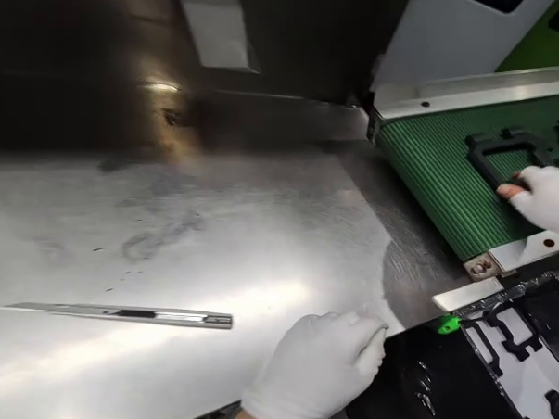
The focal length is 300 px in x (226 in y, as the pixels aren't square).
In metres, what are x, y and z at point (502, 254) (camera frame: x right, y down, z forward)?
(0.259, 0.068, 0.296)

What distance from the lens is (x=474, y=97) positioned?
1.520ft

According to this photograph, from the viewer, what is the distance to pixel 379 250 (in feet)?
1.299

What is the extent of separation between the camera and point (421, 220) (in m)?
0.449

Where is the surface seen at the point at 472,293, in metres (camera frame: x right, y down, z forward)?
(0.265, 0.157, 0.357)

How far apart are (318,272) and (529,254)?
0.267 m

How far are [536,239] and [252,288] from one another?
13.88 inches

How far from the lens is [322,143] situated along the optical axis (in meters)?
0.551

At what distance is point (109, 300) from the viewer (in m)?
0.346

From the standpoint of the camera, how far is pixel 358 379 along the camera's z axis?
239 mm

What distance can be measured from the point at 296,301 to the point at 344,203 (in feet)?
0.669

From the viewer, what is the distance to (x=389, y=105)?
0.467 metres

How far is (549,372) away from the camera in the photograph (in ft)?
1.677

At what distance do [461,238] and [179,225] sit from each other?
347 millimetres

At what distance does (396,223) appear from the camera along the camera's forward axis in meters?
0.435

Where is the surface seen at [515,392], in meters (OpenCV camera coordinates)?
(0.502, 0.544, 0.489)
